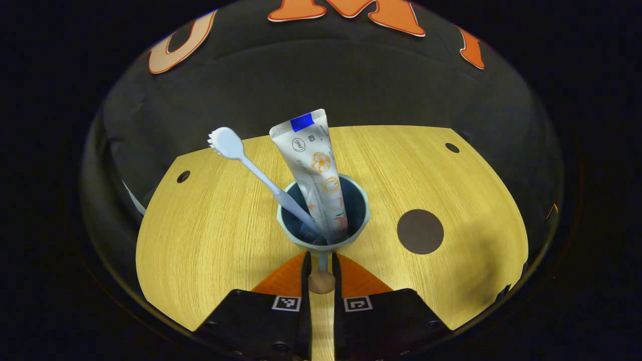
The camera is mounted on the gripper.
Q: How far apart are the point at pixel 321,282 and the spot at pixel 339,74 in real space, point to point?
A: 417 mm
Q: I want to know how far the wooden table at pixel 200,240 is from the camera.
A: 197 mm
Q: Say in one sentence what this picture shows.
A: A gripper with orange and black fingers is at a cup holding a toothbrush and a tube, above a wooden surface.
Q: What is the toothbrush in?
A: The toothbrush is in the cup.
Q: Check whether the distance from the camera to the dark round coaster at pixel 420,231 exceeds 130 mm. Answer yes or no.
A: Yes
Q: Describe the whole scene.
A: A wide-angle view shows a light wood-grain tabletop with a bluish cup that has a toothbrush and a white tube standing in it. A dark round disc lies to the right of the cup, and the gripper's fingers reach in from the bottom. Behind the table is dark material with large orange letters, and the corners of the picture are black.
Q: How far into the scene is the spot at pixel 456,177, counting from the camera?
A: 257 mm
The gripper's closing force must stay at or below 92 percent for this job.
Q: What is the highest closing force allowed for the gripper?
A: The highest closing force allowed is 92 percent.
